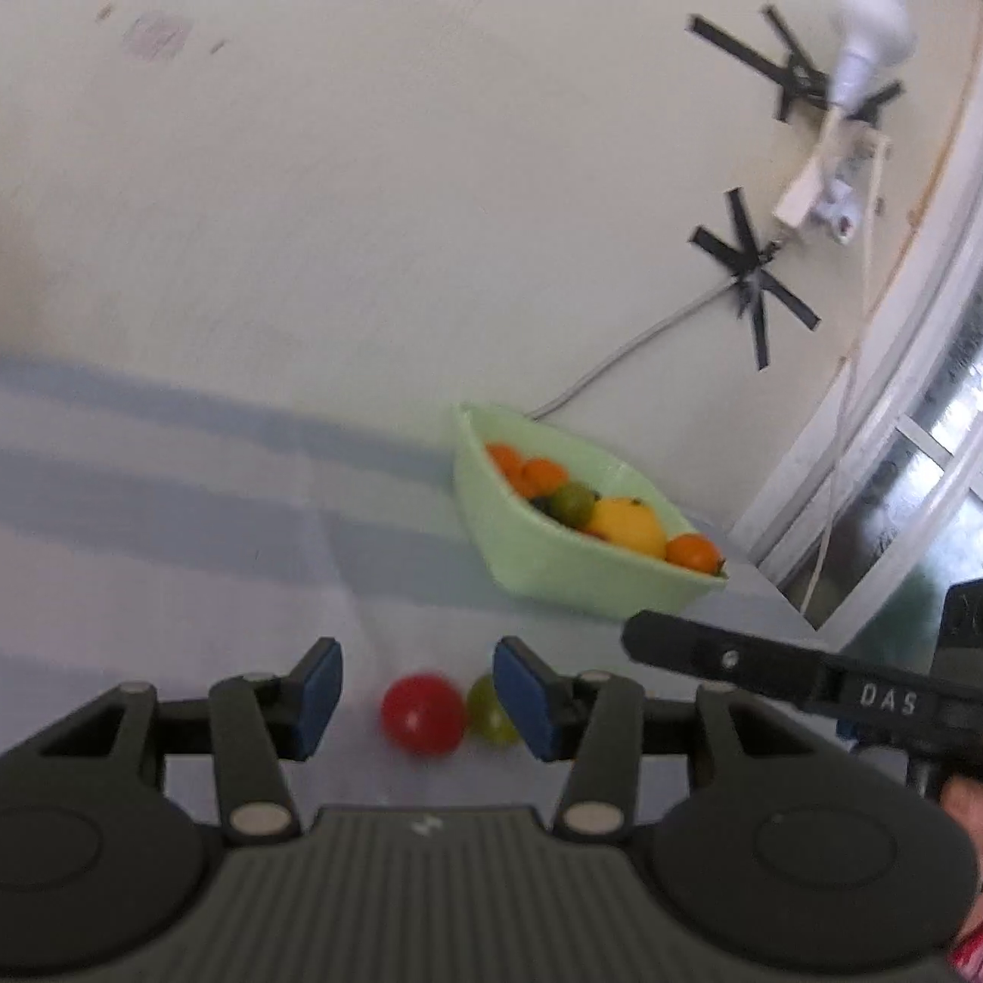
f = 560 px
If the photo were rotated 90 degrees counterclockwise, would the green fruit at (490, 725) appear below or above the small orange fruit at (692, 550)? below
Placing a thin print of this photo face down on a lightbox and looking down through the paper, which side would the small orange fruit at (692, 550) appear on: left or right? left
Turn the image a quarter turn counterclockwise. Which of the green fruit at (490, 725) or the small orange fruit at (692, 550) would then be further right? the green fruit
With a depth crop keeping only points farther than some threshold, which of the red tomato at (423, 714) or the small orange fruit at (692, 550) could be kept while the other is removed? the small orange fruit
If two balls were rolled at equal speed straight from the camera, one to the small orange fruit at (692, 550) and one to the red tomato at (423, 714), which object would be hit later, the small orange fruit at (692, 550) or the red tomato at (423, 714)? the small orange fruit
